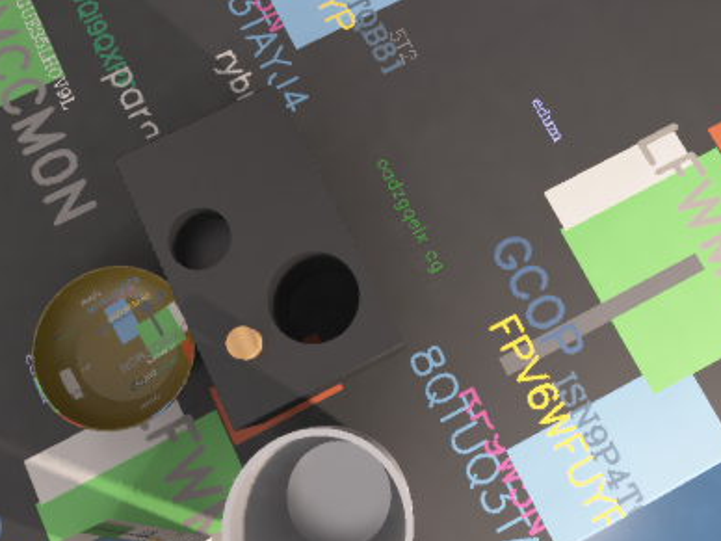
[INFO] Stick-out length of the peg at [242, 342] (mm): 11
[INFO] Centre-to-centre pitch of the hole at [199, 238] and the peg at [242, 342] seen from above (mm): 54
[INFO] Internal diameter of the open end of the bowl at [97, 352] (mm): 82
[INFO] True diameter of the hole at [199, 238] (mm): 30
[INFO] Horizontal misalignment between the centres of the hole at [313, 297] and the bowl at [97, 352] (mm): 109
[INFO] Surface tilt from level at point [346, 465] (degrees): 0
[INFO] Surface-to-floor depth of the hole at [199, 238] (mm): 26
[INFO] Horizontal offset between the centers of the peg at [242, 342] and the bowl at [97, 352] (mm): 78
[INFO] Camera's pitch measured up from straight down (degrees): 8
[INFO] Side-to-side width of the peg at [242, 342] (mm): 14
